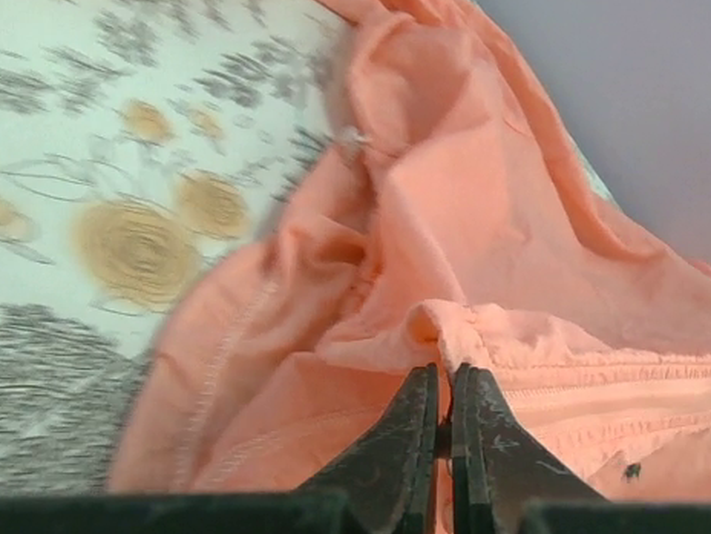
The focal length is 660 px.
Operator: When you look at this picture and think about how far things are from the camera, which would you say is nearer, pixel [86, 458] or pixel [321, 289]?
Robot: Closer: pixel [86, 458]
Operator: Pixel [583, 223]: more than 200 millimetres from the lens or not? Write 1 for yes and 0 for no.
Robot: 1
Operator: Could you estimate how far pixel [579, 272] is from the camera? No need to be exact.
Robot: About 429 millimetres from the camera.
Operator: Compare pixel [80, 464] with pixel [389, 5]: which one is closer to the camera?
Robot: Pixel [80, 464] sits closer.
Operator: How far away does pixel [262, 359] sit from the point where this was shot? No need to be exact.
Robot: Approximately 228 millimetres.
